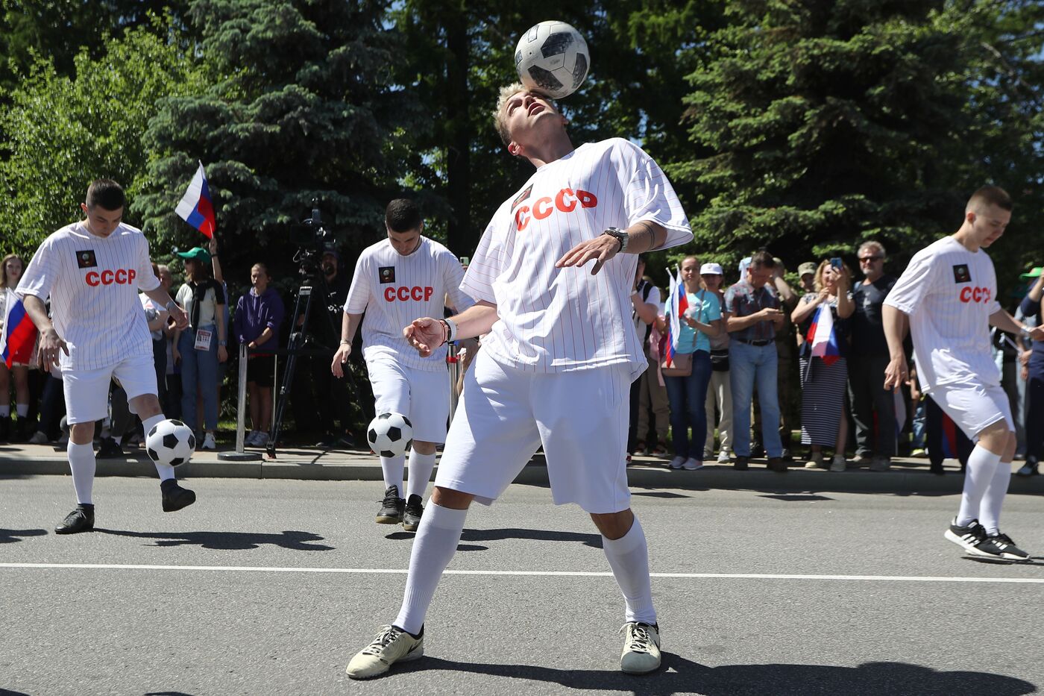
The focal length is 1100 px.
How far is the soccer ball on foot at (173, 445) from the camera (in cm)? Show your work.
Endpoints: (145, 442), (195, 442)
True size ≈ 29.2 cm
Apparent size = 195 − 145 = 50 px
Distance from the camera = focal length × true size / apparent size = 1100 × 29.2 / 50 = 642.4 cm
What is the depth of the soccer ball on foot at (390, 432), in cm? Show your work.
Endpoints: (366, 434), (413, 434)
True size ≈ 27.9 cm
Apparent size = 413 − 366 = 47 px
Distance from the camera = focal length × true size / apparent size = 1100 × 27.9 / 47 = 653.0 cm
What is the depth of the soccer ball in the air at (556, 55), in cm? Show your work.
Endpoints: (552, 20), (552, 99)
True size ≈ 29.6 cm
Apparent size = 99 − 20 = 79 px
Distance from the camera = focal length × true size / apparent size = 1100 × 29.6 / 79 = 412.2 cm
